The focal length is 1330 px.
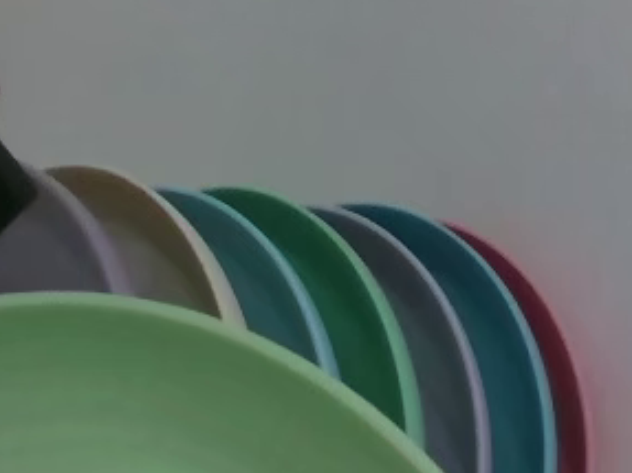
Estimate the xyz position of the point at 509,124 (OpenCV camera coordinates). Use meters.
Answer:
(0.079, -0.046, 0.545)

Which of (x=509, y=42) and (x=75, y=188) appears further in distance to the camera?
(x=509, y=42)

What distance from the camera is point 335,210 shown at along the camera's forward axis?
493 millimetres

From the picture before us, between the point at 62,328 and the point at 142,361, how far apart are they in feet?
0.058

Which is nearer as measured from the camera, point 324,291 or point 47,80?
point 324,291

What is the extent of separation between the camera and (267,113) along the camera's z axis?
652mm

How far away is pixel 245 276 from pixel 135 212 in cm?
4.1

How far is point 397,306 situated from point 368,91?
0.167m

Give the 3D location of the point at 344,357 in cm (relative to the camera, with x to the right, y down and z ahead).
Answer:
(0.9, 3.9, 42.8)

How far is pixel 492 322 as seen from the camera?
0.484 m

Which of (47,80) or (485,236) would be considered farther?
(47,80)

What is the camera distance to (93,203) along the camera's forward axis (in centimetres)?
41.4

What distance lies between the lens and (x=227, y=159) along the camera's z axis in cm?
66.9

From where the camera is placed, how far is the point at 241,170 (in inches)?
26.10

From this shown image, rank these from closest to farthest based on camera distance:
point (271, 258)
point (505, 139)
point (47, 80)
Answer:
point (271, 258)
point (505, 139)
point (47, 80)

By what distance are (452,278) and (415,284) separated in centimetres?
3.1

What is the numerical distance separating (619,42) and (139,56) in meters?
0.300

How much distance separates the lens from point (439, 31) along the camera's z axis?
1.889 ft

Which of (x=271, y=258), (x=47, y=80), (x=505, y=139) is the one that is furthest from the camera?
(x=47, y=80)

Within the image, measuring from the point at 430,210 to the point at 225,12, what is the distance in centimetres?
17.4

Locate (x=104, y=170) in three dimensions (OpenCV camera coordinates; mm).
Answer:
(-65, -20, 406)

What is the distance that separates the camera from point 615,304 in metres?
0.505

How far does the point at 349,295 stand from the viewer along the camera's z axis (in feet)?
1.423
